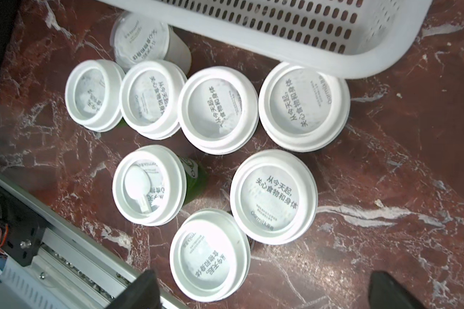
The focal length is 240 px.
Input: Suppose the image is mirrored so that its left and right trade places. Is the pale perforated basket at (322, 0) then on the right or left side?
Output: left
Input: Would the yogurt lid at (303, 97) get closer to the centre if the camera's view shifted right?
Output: yes
